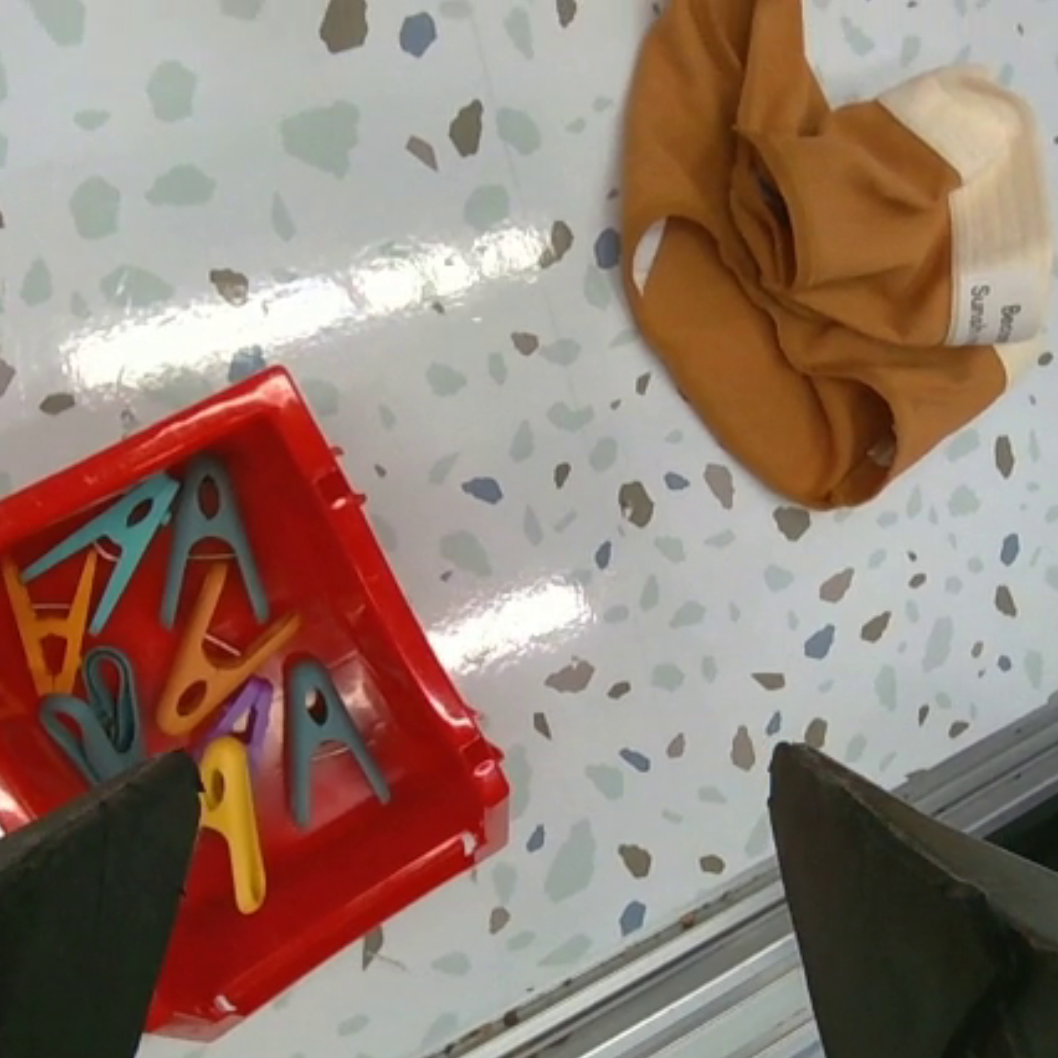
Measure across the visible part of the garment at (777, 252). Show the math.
True size ≈ 16.2 cm
Endpoints: (627, 252), (1051, 252)
Apparent size = 1051 - 627 = 424 px
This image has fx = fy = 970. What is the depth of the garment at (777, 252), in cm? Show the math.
Distance from the camera = focal length × true size / apparent size = 970 × 16.2 / 424 = 37.1 cm
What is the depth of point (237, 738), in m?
0.329
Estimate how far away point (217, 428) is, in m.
0.252
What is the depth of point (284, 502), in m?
0.303
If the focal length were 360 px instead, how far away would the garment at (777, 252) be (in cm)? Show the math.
Distance from the camera = focal length × true size / apparent size = 360 × 16.2 / 424 = 13.8 cm
